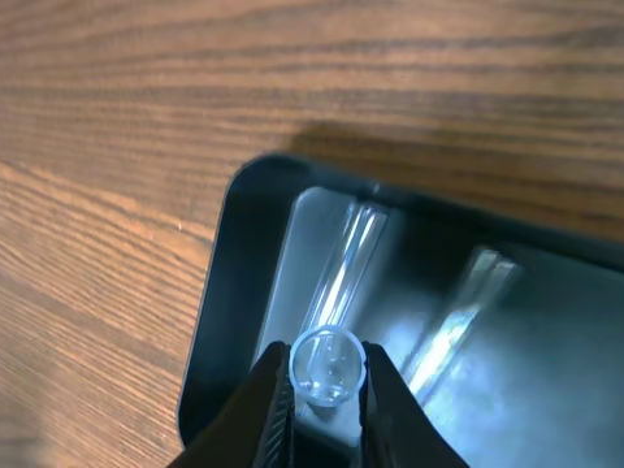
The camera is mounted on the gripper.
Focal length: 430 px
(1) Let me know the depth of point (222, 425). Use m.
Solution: 0.069
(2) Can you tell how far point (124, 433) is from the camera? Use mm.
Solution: 250
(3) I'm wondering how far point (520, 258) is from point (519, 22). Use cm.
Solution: 9.4
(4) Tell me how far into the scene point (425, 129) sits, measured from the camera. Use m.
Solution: 0.181
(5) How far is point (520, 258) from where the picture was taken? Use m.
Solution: 0.167
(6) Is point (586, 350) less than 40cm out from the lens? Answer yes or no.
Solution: yes
